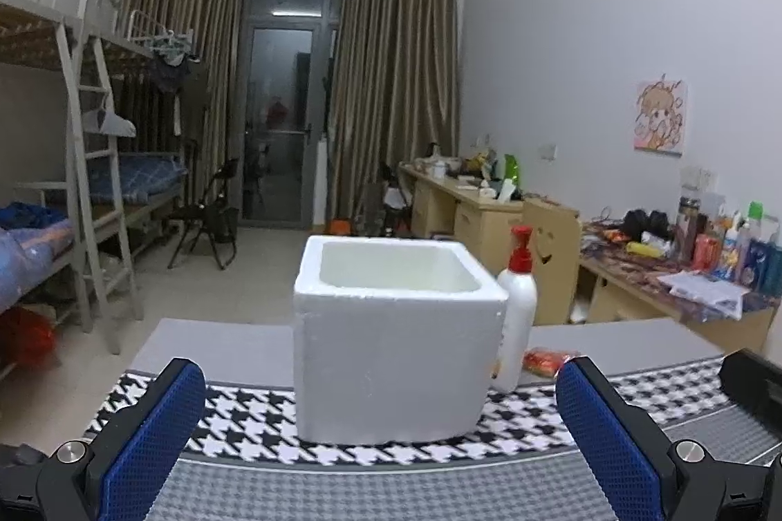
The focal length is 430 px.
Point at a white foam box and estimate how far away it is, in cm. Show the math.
Pixel: (397, 321)
Endpoints: (295, 338), (498, 346)
Size in pixels = sqrt((498 - 295)^2 + (346 - 338)^2) = 203 px
Physical size ≈ 17.3 cm
Depth = focal length * physical size / size in pixels = 430 * 17.3 / 203 = 36.6 cm
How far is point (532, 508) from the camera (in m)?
0.293
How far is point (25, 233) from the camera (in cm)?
124.3
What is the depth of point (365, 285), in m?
0.489
